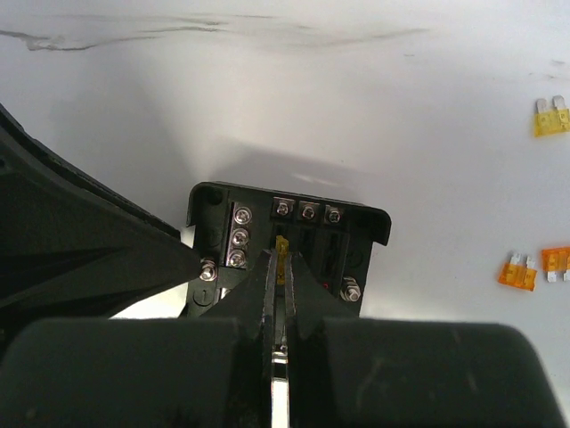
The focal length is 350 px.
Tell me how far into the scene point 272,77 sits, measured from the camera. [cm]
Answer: 17.5
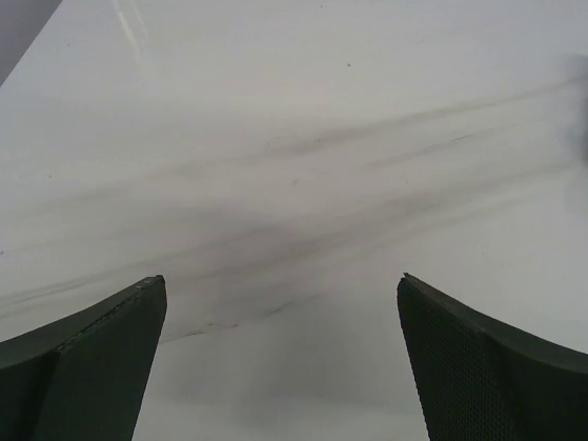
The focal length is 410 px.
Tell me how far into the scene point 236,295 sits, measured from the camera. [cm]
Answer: 21.3
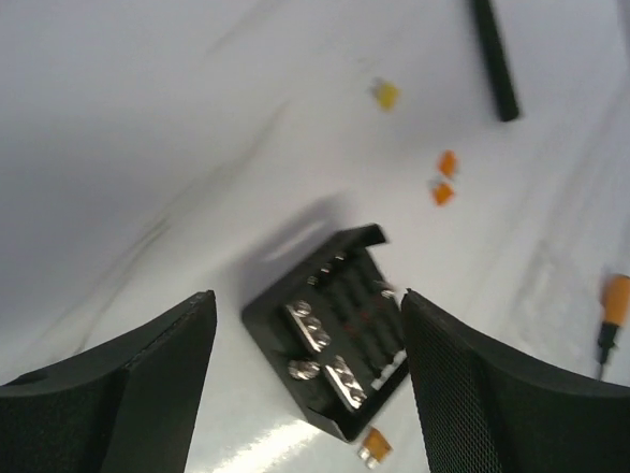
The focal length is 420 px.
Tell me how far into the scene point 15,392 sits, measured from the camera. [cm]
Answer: 5.8
